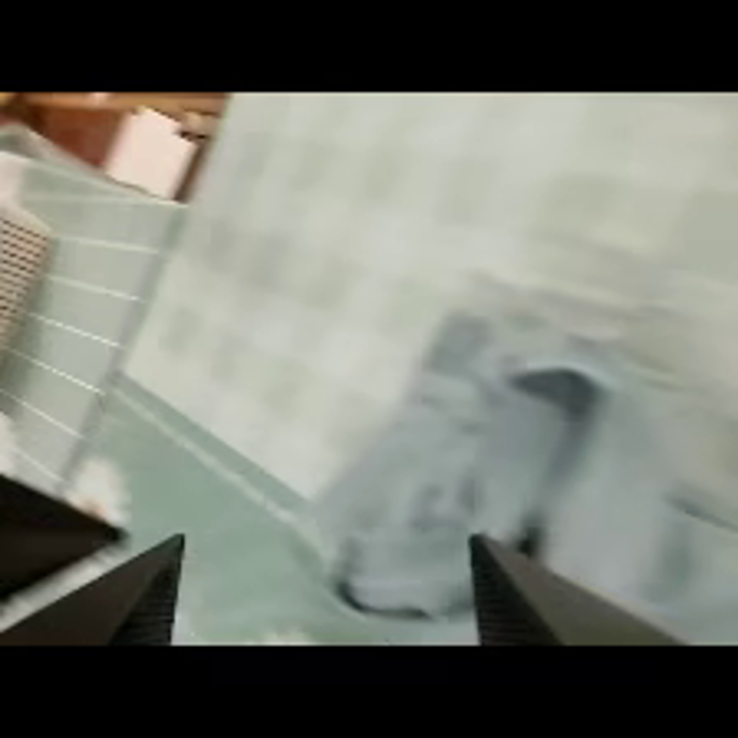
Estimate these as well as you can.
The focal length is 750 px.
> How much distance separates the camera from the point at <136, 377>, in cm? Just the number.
69.9
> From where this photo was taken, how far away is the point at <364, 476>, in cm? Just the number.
47.1
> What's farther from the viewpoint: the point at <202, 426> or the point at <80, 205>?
point at <80, 205>
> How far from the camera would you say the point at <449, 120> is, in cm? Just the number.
47.2
